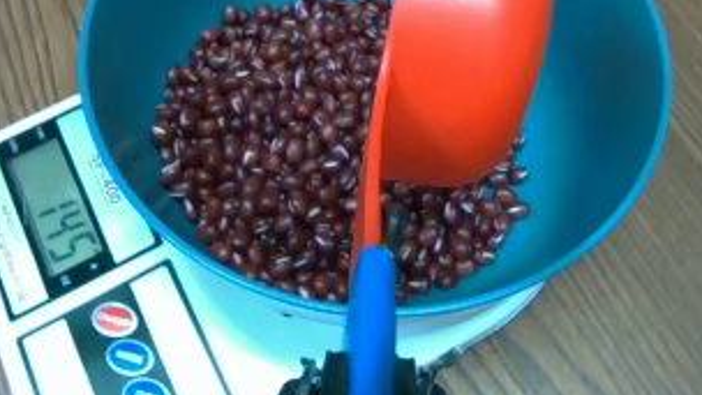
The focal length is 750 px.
> Is point x=594, y=232 in front of point x=1, y=377, as seen from the camera?
Yes.
> What's the difference between how far point x=28, y=102 is and how far point x=84, y=276 is from the camera? Use centimeters. Digits only.
5.0
> How far are point x=84, y=276 and point x=1, y=377 from each other? Use centimeters. Digits only.
4.5
> What's the range from the camera to point x=3, y=181? Use centimeters. Digits only.
28.3
> depth from camera for point x=167, y=70
Use centimeters. Digits only.
24.9
> What's the z-distance of point x=451, y=359 from the camera? Use centimeters. Digits only.
27.7
